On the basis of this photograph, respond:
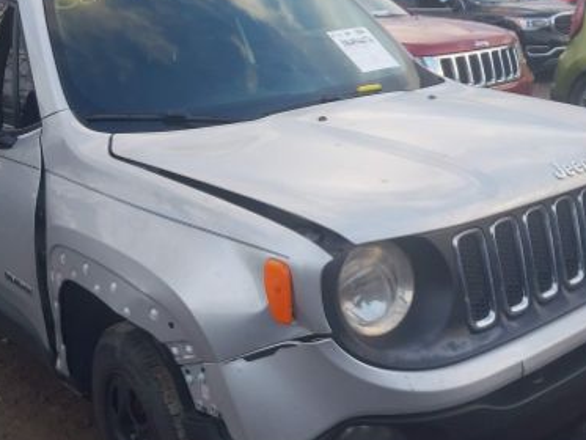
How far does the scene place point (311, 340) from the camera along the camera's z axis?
1.94 m

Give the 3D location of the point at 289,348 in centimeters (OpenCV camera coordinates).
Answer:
(-1, 32, 196)

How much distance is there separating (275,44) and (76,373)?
1.52m

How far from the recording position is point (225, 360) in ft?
6.64

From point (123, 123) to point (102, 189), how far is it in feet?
1.11

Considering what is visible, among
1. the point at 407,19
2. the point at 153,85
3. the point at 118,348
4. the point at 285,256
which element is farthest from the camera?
the point at 407,19

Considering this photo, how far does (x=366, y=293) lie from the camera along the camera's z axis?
2.03 meters

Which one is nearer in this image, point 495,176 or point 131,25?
point 495,176

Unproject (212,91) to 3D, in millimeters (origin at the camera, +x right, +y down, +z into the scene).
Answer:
(-298, -474, 2928)

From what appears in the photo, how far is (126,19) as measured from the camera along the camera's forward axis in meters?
3.06

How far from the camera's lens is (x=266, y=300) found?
1.97 metres

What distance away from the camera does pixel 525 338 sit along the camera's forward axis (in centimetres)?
215

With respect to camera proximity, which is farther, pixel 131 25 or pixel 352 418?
pixel 131 25

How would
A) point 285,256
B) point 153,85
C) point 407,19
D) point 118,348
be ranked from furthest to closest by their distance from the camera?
point 407,19
point 153,85
point 118,348
point 285,256

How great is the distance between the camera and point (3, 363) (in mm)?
4247

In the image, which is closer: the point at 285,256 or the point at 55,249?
the point at 285,256

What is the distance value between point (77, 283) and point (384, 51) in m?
1.79

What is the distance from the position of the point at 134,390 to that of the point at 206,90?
3.75 feet

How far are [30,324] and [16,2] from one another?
1.28m

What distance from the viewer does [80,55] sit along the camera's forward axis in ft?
9.55

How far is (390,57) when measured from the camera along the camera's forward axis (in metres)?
3.57

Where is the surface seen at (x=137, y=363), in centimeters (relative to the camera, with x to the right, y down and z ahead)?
(-47, 43, 236)

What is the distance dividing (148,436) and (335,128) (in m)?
1.18
